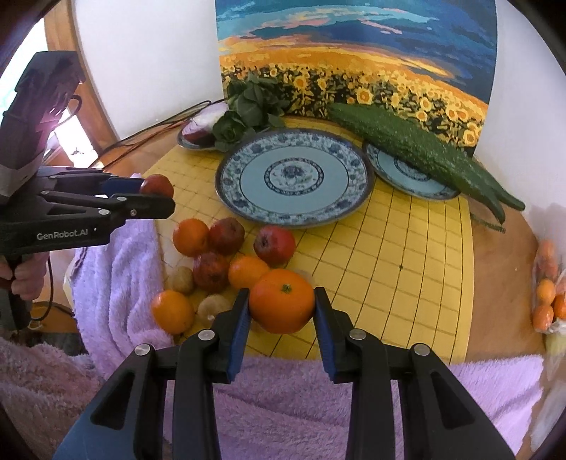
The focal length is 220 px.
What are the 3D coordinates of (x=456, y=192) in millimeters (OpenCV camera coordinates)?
(210, -54, 199)

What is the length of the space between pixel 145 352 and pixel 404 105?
0.407 metres

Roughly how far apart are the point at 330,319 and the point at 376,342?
23 mm

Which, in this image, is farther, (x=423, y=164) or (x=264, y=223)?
(x=423, y=164)

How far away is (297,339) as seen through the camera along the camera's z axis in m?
0.147

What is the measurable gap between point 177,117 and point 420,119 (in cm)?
51.3

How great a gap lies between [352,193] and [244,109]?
0.626 feet

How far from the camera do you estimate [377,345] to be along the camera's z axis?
0.227ft

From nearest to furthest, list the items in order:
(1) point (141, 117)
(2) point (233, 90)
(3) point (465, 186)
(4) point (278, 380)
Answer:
(4) point (278, 380) → (3) point (465, 186) → (2) point (233, 90) → (1) point (141, 117)

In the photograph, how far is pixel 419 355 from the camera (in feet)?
0.197

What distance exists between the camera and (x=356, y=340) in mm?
73

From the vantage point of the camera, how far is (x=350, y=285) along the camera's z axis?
16.8cm

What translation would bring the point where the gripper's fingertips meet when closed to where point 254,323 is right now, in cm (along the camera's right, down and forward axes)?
(-2.3, 3.0, 2.7)

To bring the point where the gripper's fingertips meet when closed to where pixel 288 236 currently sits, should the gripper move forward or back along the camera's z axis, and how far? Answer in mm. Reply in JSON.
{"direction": "forward", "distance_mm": 37}

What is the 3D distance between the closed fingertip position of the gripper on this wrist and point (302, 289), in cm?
3.0

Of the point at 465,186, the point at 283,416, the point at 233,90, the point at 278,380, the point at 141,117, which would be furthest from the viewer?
the point at 141,117

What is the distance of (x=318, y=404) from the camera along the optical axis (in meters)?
0.110

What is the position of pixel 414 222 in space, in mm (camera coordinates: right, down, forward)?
(136, -15, 198)

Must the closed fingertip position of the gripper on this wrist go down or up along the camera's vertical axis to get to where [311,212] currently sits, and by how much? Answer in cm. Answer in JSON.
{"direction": "up", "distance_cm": 6.0}

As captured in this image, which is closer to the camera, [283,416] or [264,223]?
[283,416]

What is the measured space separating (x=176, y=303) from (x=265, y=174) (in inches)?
6.70

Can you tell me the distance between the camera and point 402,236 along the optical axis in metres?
0.189

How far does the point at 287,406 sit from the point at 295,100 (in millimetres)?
418

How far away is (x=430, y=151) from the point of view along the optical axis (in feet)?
0.636

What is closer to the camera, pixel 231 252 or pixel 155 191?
pixel 155 191

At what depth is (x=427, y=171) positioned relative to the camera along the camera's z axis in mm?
212

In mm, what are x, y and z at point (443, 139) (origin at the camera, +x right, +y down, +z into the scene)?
(271, -164, 267)
